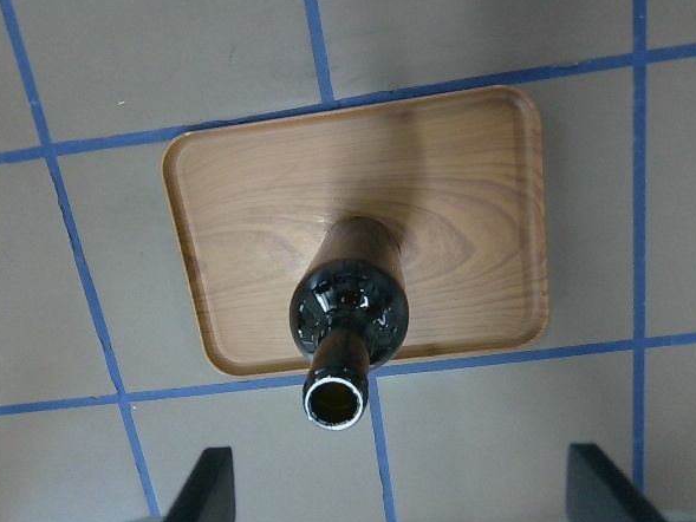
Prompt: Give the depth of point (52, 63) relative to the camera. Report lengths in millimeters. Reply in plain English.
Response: Estimated at 455 mm.

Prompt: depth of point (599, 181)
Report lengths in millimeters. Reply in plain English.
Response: Approximately 453 mm.

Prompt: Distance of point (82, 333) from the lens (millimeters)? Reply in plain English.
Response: Somewhere near 520 mm.

